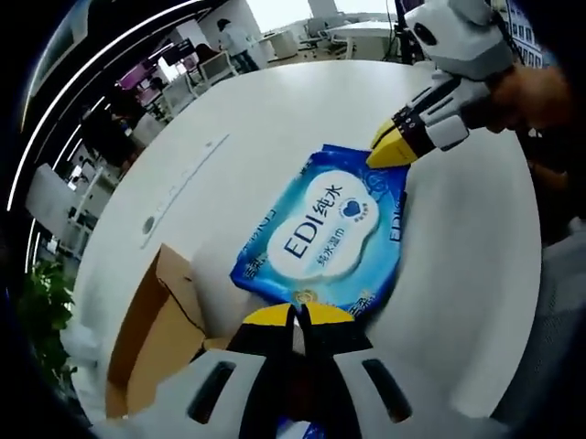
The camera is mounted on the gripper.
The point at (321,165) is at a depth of 195 millimetres.
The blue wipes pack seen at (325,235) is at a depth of 154 millimetres.
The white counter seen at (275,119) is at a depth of 335 millimetres.
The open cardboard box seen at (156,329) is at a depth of 164 millimetres.
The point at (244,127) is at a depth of 355 millimetres.
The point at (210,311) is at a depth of 181 millimetres.
